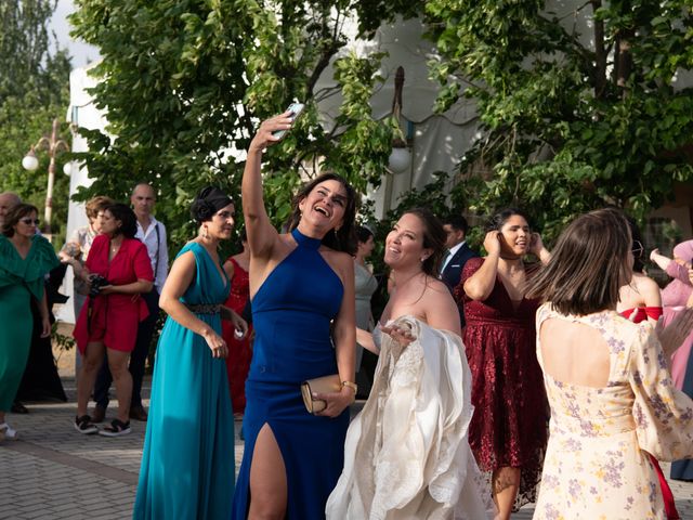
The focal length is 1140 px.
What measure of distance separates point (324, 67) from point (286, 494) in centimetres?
966

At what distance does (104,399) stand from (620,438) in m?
7.48

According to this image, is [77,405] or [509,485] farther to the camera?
[77,405]

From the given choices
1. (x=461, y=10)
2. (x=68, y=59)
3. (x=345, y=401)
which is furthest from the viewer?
(x=68, y=59)

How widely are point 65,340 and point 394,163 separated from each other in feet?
14.2

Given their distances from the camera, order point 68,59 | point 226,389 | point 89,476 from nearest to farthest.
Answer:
point 226,389, point 89,476, point 68,59

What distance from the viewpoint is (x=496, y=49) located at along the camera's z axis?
1115 cm

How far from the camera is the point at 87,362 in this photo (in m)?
9.75

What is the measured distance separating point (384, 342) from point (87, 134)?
905 centimetres

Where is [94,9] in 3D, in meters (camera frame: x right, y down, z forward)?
(-2.94, -2.93, 13.28)

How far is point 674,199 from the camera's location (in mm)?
11297

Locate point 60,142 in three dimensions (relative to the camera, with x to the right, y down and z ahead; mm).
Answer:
(-8721, -3577, 34625)

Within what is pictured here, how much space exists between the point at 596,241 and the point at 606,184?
786 centimetres

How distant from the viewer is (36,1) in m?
62.4

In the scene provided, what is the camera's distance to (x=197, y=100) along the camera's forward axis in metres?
12.5

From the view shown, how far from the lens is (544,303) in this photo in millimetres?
3977

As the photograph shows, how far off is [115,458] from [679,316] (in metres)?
5.91

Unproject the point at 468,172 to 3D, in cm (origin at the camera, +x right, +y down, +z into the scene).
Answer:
(141, -101, 1312)

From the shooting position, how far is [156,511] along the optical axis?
19.9 ft

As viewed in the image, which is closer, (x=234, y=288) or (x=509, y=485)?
(x=509, y=485)

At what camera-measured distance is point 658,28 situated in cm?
1074

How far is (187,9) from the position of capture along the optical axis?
1256 centimetres
